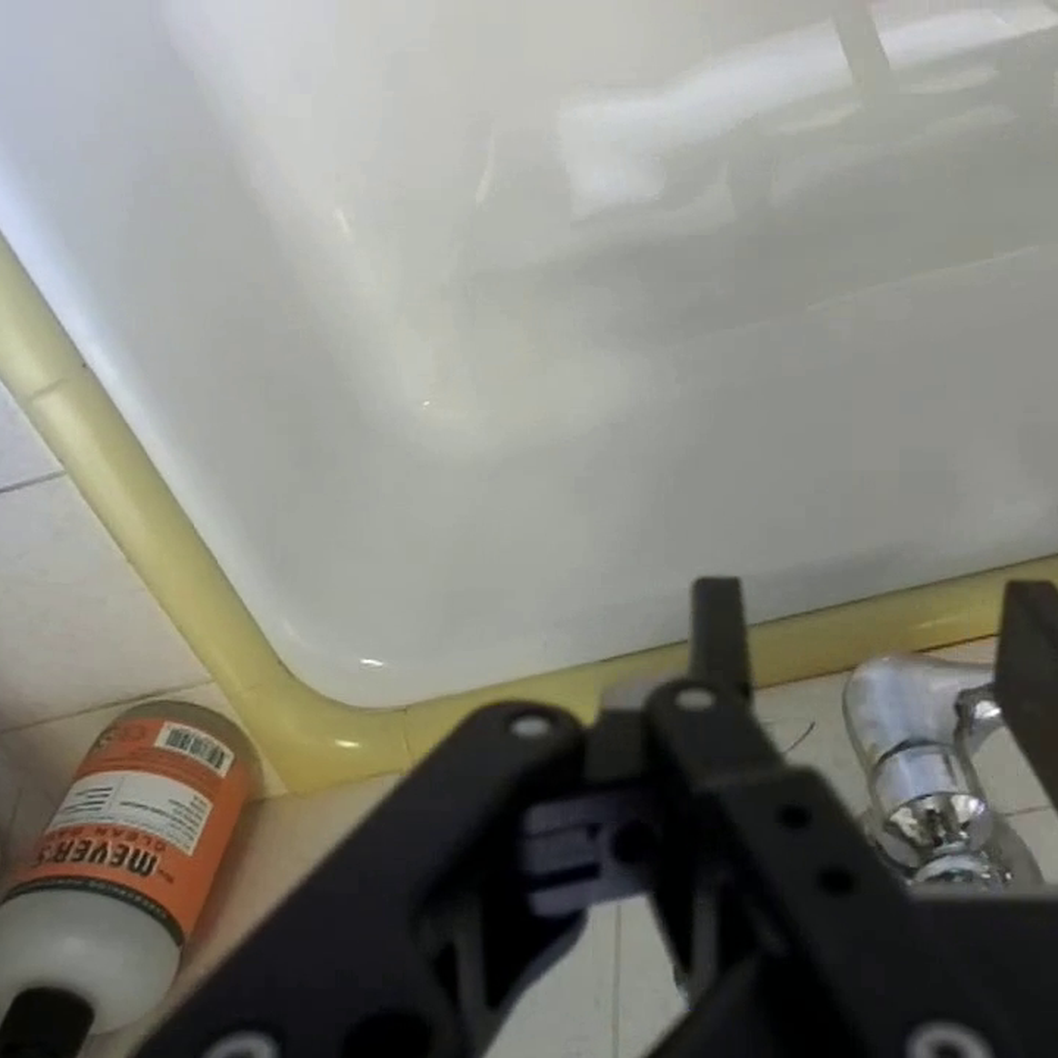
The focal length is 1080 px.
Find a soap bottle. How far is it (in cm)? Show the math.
Position in the image: (93, 920)
Opposite edges: (32, 849), (191, 929)
Apparent size = sqrt((191 - 32)**2 + (929 - 849)**2) = 178 px
Actual size ~ 6.5 cm
Depth = focal length * actual size / apparent size = 1080 * 6.5 / 178 = 39.4 cm
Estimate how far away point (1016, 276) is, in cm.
53.8
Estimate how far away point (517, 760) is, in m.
0.111
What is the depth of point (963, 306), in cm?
54.0
